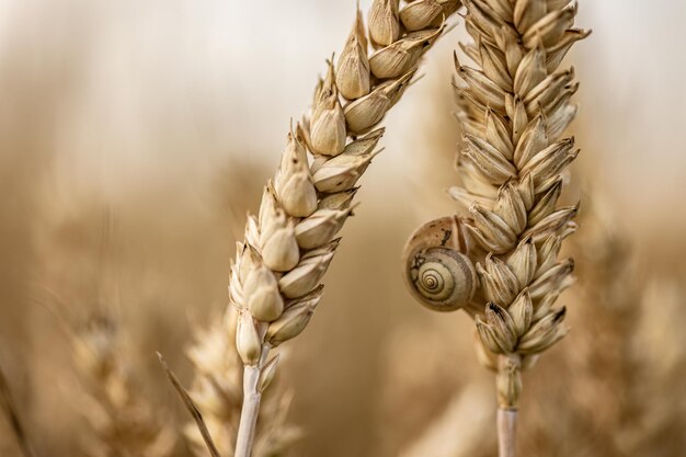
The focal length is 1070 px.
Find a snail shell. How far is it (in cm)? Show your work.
Location: (439, 265)
Edge pixels: (433, 220), (447, 310)
Span in pixels = √((447 − 433)² + (310 − 220)²) = 91 px
Actual span ≈ 1.2 cm
Distance = focal length × actual span ÷ span in pixels = 1070 × 1.2 ÷ 91 = 14.1 cm
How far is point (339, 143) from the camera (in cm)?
12.7
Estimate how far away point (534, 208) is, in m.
0.134
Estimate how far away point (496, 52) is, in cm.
13.4
